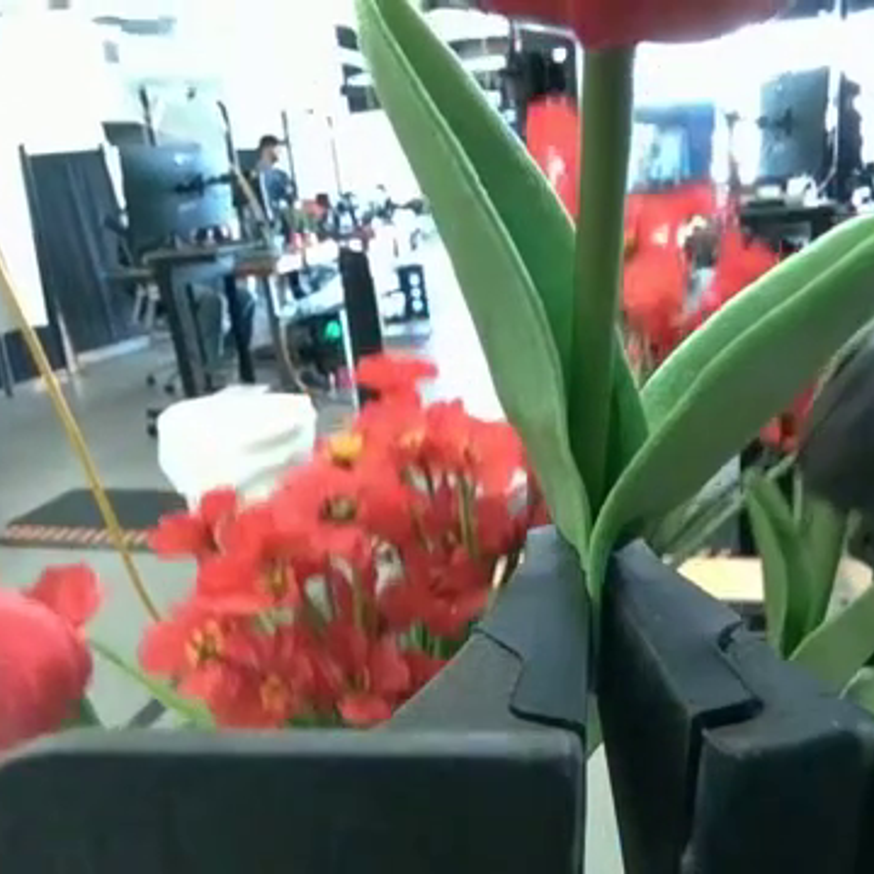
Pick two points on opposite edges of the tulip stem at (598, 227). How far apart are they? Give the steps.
Real size ≈ 5.0 cm
Endpoints: (583, 481), (610, 49)
Apparent size = sqrt((610 - 583)^2 + (481 - 49)^2) = 433 px
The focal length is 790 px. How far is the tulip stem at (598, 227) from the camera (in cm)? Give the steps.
Distance from the camera = focal length * real size / apparent size = 790 * 5.0 / 433 = 9.1 cm
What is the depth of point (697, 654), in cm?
7.0
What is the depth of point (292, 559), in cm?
20.6
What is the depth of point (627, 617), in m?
0.08
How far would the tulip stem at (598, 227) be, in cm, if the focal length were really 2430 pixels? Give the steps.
Distance from the camera = focal length * real size / apparent size = 2430 * 5.0 / 433 = 28.1 cm
